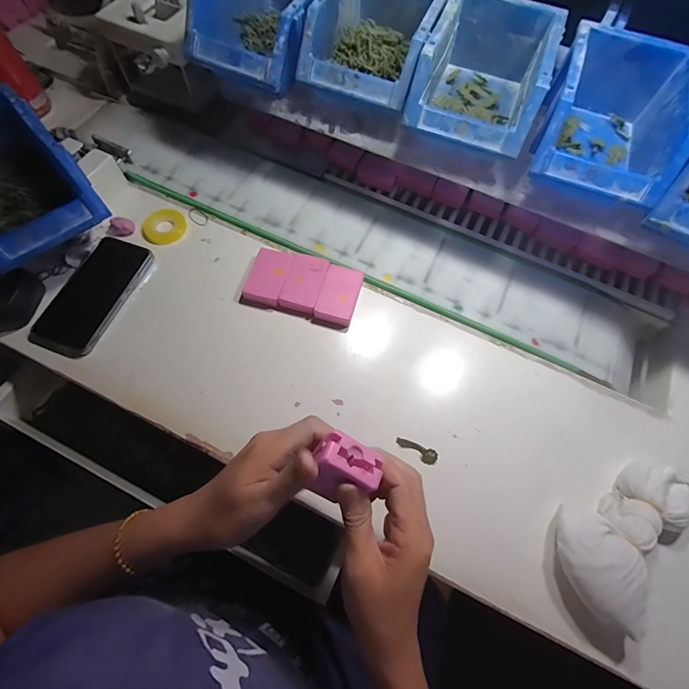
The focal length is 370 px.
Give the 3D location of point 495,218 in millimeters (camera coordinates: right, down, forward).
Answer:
(211, -177, 513)

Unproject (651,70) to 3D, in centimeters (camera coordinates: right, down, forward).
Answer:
(32.6, -29.2, 38.9)

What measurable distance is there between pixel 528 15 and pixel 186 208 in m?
0.459

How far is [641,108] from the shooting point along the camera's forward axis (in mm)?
418

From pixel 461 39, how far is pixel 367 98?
0.546 ft

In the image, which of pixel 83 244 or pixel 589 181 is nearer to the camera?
pixel 589 181

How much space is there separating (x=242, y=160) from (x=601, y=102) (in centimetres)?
46.0

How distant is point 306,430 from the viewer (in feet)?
0.879

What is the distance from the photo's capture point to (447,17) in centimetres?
37.4

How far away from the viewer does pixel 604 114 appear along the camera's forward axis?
43.6cm

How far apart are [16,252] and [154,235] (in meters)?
0.145

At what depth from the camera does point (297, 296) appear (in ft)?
1.425

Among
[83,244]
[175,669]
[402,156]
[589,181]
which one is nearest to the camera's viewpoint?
[175,669]

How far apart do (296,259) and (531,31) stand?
36.0 cm

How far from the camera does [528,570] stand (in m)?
0.351

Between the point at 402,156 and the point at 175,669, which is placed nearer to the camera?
the point at 175,669

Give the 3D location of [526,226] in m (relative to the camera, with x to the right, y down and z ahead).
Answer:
(0.249, -0.162, 0.502)

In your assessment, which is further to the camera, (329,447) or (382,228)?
(382,228)

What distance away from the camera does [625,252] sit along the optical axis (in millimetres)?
477

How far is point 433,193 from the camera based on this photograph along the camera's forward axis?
1.687ft

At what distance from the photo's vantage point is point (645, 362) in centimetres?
45.2

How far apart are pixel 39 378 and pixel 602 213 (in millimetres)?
680

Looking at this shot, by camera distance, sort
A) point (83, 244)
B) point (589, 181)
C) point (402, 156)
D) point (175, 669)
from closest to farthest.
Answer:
point (175, 669) → point (589, 181) → point (402, 156) → point (83, 244)
